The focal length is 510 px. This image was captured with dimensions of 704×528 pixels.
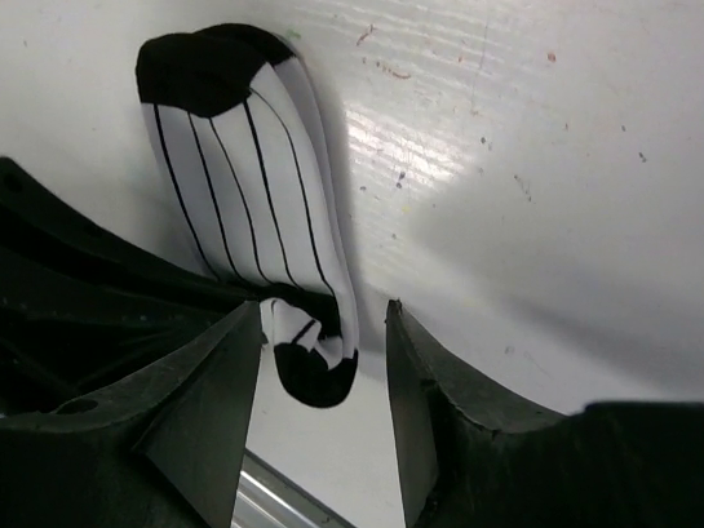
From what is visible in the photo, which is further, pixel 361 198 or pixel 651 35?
pixel 361 198

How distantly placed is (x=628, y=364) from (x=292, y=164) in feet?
0.449

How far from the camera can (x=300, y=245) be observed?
0.670 feet

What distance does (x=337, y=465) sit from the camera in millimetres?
256

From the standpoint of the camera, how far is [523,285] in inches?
7.08

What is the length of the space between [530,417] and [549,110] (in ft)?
0.380

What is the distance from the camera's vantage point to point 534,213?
0.557ft

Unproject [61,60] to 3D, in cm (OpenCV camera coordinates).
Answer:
(-14.9, -10.5, 25.2)

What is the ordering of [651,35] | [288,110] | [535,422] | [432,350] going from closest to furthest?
[535,422] < [432,350] < [651,35] < [288,110]

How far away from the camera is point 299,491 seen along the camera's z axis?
27.7 cm

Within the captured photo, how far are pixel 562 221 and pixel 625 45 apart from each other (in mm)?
54

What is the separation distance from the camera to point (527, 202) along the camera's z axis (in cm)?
16.9

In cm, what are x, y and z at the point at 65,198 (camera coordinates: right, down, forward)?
(-16.8, -3.8, 29.0)

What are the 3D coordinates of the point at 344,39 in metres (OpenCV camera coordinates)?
(-0.003, -0.080, 0.179)

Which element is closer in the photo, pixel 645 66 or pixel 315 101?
pixel 645 66

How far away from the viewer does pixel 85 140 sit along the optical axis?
0.264m

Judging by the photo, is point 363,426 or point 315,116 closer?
point 315,116

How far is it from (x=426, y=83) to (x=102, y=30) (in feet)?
0.533

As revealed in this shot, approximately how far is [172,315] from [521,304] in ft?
0.441

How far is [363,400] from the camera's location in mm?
233

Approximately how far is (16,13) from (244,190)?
0.174 metres

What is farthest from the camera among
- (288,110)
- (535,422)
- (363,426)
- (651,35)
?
(363,426)

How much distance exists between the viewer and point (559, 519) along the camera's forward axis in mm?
40
